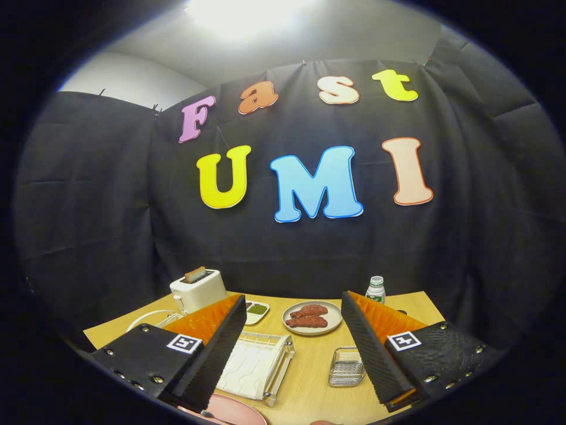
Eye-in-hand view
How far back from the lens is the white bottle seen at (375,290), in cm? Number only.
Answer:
43.3
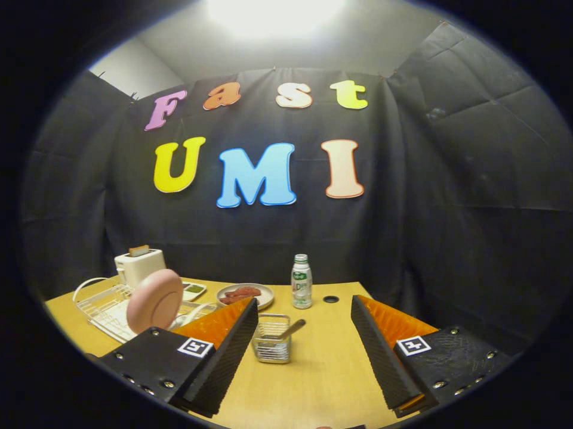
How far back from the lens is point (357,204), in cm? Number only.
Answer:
78.2
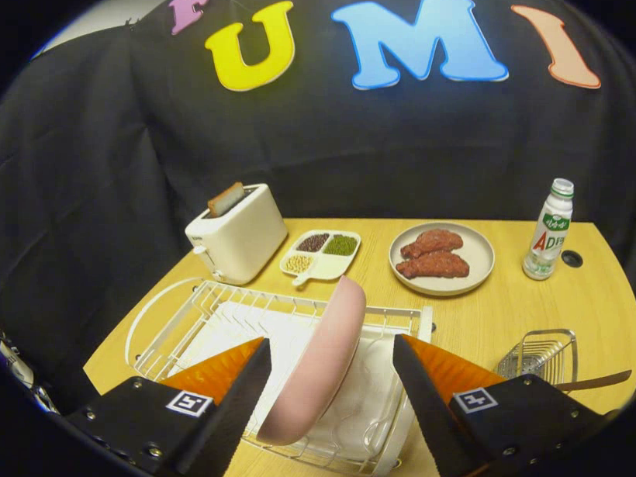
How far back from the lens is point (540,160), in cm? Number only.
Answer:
38.7
